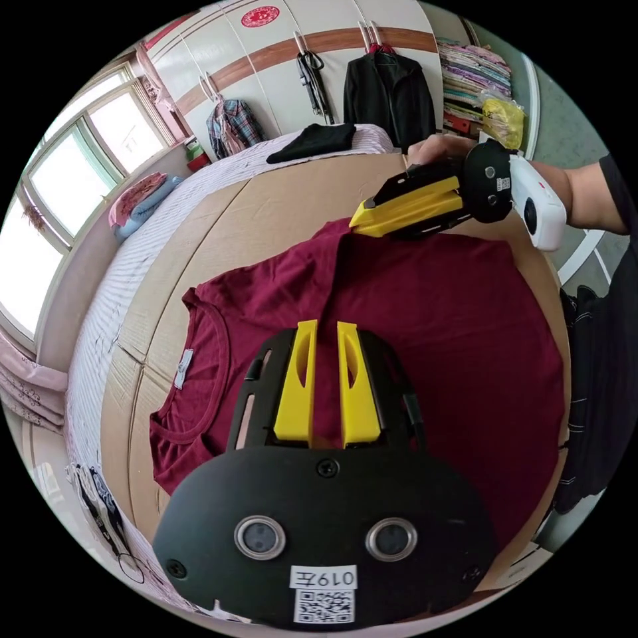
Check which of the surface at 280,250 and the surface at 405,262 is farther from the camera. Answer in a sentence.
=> It would be the surface at 280,250.
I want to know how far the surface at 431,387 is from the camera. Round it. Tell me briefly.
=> 18 cm.
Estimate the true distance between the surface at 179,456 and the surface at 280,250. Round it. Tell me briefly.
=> About 41 cm.
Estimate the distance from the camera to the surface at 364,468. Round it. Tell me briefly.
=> Roughly 5 cm.
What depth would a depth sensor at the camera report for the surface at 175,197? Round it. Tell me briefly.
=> Depth: 100 cm.
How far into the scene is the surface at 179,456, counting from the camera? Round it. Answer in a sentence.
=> It's about 20 cm away.
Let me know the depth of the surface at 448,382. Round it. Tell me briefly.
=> Looks like 17 cm.
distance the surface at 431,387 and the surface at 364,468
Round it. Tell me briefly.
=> Around 17 cm.
